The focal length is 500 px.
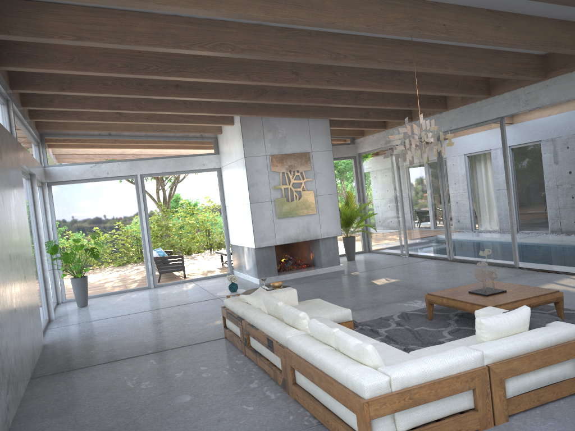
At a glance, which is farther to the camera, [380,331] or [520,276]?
[520,276]

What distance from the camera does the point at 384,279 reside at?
9.43 meters

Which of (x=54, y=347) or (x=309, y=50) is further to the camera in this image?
(x=54, y=347)

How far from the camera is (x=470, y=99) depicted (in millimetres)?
9395

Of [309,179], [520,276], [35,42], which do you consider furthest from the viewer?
[309,179]

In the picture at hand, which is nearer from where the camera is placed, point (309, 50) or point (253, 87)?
point (309, 50)

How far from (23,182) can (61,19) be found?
3.89m

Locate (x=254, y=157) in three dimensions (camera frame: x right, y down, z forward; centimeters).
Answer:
(-70, -120, 1042)

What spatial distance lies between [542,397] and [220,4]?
4327 millimetres

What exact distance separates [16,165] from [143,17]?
2.83 m

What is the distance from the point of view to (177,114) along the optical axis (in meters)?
9.40

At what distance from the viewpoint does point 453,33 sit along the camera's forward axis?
5.75 m

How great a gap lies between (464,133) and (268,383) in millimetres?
7133

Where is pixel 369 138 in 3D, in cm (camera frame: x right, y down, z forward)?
(212, -201, 1293)

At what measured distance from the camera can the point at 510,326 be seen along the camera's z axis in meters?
3.73

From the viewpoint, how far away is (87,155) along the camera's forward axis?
11.3 metres

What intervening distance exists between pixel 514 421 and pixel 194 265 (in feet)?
31.0

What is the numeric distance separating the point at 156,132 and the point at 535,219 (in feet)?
33.7

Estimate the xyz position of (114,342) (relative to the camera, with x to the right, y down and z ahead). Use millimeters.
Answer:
(-2427, 1774, 6978)

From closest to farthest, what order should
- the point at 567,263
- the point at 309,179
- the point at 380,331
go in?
the point at 380,331, the point at 567,263, the point at 309,179

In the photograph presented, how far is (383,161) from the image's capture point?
1256 cm

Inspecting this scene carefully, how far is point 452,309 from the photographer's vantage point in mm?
6601

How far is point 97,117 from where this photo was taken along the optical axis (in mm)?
9774
